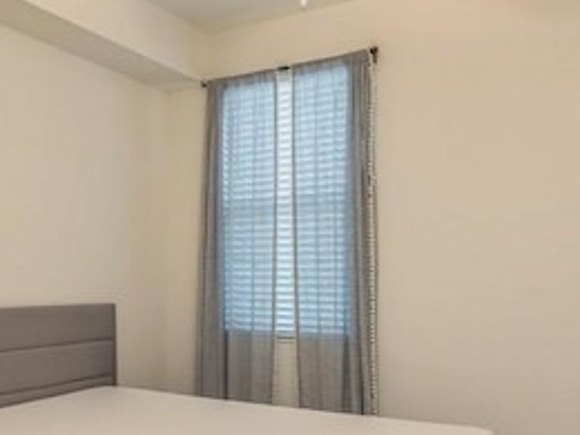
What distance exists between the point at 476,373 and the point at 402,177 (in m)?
1.03

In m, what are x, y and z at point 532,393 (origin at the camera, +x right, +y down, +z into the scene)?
(1.09, 0.82, 2.90)

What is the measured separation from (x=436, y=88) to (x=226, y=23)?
1.30 metres

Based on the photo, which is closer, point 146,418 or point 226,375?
point 146,418

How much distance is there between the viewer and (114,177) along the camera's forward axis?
139 inches

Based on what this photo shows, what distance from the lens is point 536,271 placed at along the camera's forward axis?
2.94 m

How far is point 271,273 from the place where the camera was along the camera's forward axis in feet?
11.3

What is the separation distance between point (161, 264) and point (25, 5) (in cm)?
171

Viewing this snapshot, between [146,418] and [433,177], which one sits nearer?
[146,418]

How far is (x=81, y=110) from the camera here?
131 inches

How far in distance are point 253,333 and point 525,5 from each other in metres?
2.09

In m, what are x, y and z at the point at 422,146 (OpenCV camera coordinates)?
(0.64, -0.34, 3.24)

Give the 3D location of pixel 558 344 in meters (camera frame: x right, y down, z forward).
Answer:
(1.18, 0.58, 2.87)

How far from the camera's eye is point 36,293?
2930 millimetres

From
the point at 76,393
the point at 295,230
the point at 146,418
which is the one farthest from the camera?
the point at 295,230

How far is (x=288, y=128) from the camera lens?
351cm

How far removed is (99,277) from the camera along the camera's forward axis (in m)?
3.34

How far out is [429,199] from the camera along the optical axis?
10.5ft

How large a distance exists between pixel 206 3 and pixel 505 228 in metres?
1.95

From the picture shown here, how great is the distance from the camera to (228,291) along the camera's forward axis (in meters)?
3.57

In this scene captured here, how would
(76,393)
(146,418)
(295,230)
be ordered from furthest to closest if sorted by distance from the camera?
(295,230) → (76,393) → (146,418)

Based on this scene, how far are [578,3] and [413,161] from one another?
0.95m
